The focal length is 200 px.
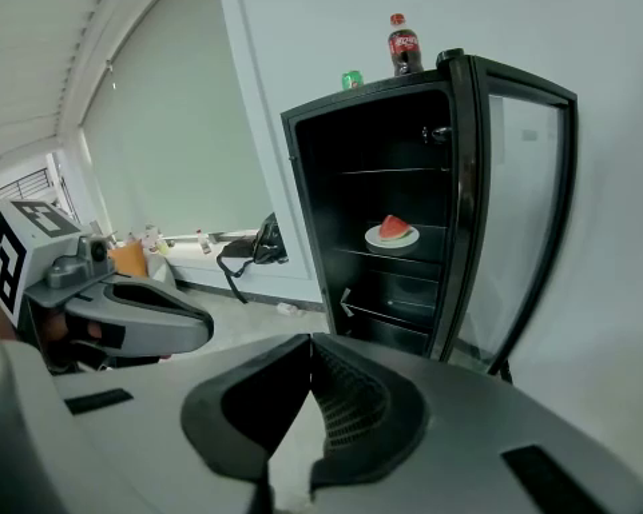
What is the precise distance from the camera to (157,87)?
93.6 centimetres

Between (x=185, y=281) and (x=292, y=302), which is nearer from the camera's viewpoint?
(x=292, y=302)

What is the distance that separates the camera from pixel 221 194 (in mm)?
1233

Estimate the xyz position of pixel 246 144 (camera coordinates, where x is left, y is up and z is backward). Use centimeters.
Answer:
(40.9, 61.0, -96.2)

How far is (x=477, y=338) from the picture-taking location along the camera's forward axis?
2.607ft

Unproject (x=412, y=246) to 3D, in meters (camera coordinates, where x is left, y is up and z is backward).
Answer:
(-0.250, 0.026, -0.533)

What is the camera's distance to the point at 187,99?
91.3cm

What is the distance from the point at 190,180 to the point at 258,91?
92.1 centimetres

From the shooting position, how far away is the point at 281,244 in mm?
1137

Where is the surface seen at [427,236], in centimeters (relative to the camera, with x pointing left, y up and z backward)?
(-35.6, 6.2, -63.8)

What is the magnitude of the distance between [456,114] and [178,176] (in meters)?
1.75

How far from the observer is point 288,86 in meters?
0.65

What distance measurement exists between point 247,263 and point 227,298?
53.3 centimetres

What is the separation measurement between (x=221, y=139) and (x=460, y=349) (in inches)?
68.30

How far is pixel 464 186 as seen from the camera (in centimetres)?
26.4

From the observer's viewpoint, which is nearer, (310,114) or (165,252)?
(310,114)

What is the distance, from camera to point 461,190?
272mm

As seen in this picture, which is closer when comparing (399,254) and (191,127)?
(399,254)

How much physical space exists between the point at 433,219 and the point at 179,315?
0.70 meters

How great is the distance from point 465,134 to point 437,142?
0.338 feet

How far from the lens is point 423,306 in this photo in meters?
0.84

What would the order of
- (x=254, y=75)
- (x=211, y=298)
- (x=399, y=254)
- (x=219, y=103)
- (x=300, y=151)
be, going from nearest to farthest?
(x=300, y=151)
(x=399, y=254)
(x=254, y=75)
(x=219, y=103)
(x=211, y=298)

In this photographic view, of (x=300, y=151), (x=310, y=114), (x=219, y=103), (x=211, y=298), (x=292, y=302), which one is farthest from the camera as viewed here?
(x=211, y=298)
